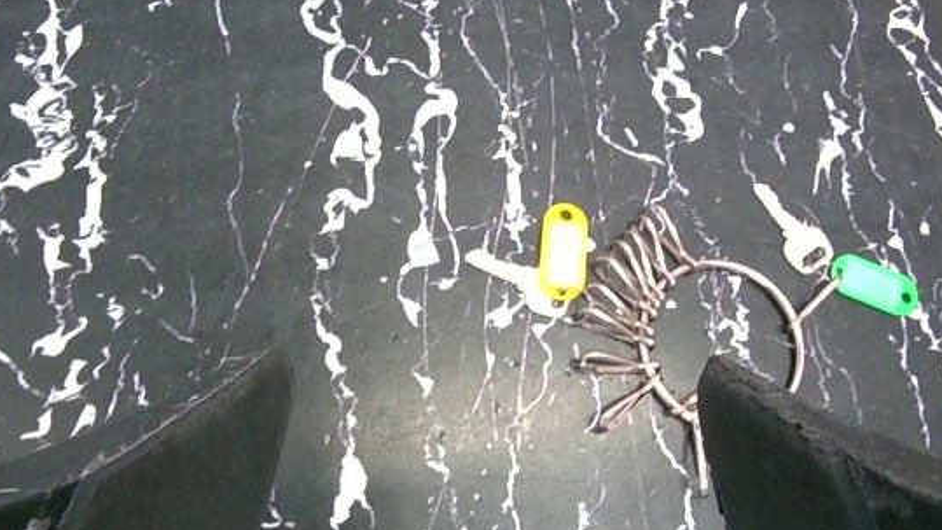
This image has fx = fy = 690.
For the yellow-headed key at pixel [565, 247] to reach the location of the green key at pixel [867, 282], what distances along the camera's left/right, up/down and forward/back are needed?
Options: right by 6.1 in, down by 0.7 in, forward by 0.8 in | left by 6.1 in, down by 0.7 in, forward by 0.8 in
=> right by 6.1 in, down by 0.7 in, forward by 0.8 in
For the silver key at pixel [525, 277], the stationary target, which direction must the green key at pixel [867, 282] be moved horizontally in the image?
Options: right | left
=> left
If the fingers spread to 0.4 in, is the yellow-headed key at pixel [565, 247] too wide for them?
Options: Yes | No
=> Yes
